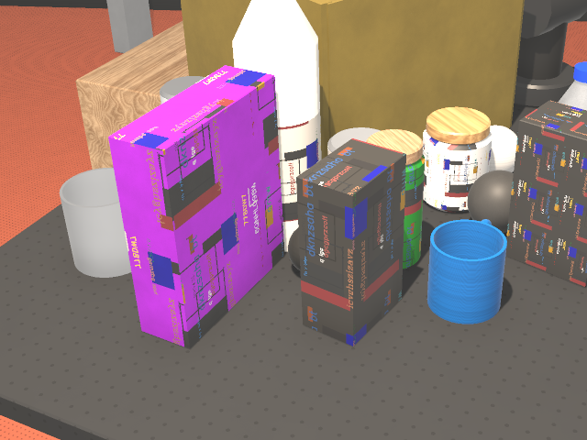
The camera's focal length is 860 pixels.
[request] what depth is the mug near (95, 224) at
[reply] 90cm
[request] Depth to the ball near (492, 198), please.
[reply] 94cm
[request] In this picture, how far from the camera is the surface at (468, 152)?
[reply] 98cm
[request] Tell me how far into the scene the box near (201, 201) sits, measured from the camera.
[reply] 79cm
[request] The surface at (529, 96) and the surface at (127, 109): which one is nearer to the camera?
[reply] the surface at (529, 96)
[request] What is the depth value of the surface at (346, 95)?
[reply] 99cm
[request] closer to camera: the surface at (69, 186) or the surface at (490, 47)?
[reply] the surface at (69, 186)
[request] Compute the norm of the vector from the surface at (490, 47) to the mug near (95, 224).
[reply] 55cm
